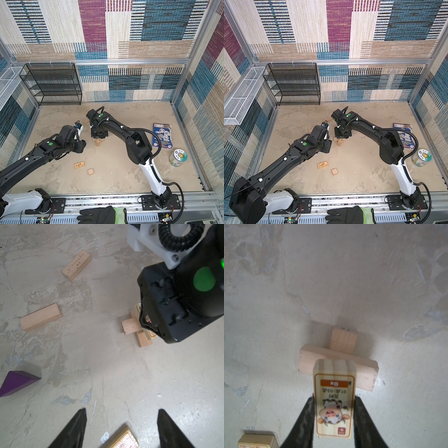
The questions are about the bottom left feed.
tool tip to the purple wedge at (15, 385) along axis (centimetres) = 8.6
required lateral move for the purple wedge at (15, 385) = left
